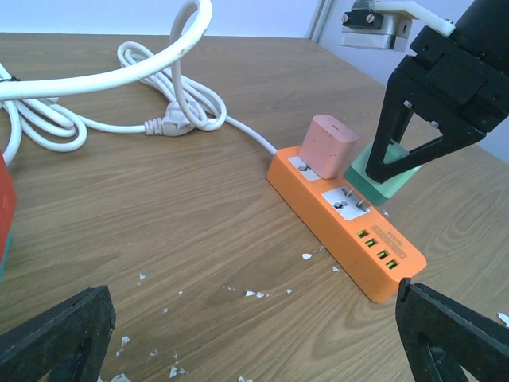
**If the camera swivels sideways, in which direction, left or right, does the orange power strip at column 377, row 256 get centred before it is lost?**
Right

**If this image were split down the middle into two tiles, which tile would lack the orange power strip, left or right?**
Left

